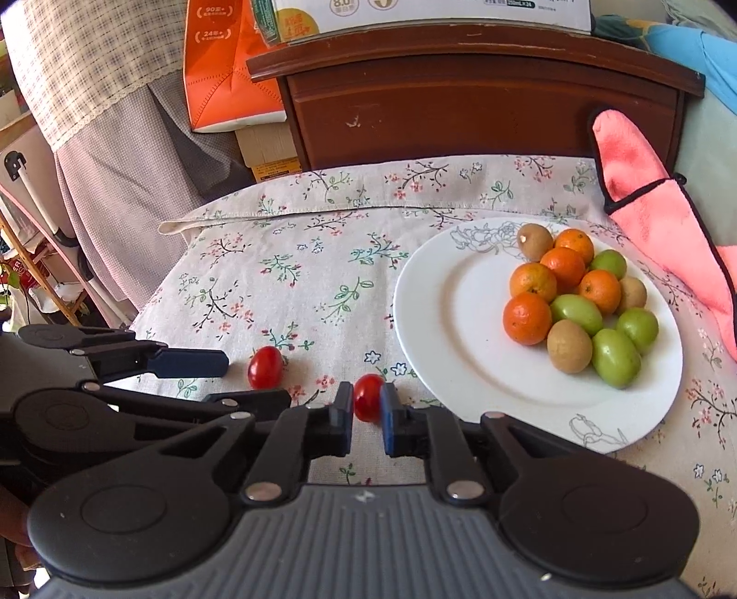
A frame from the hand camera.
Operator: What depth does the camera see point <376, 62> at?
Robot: 26.2 cm
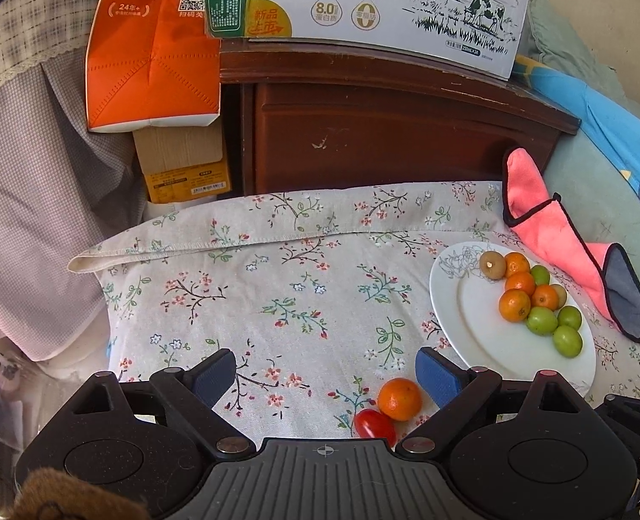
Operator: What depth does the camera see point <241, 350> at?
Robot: 22.0 cm
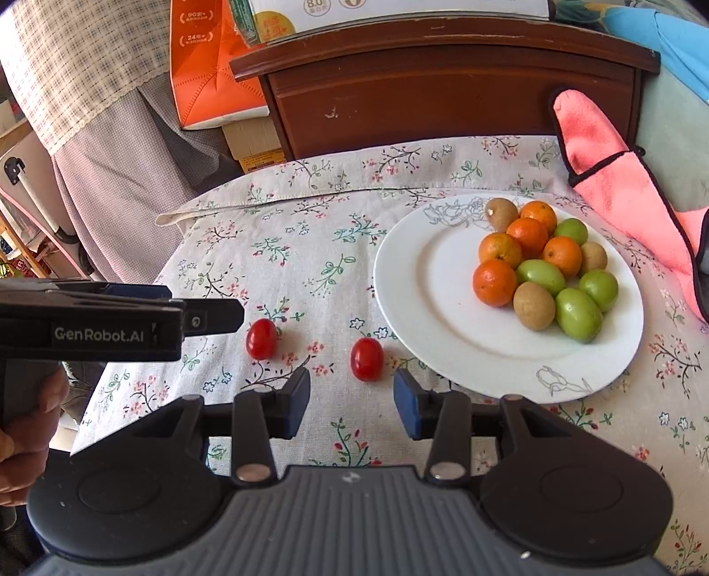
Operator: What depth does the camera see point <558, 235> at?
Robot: 21.7 cm
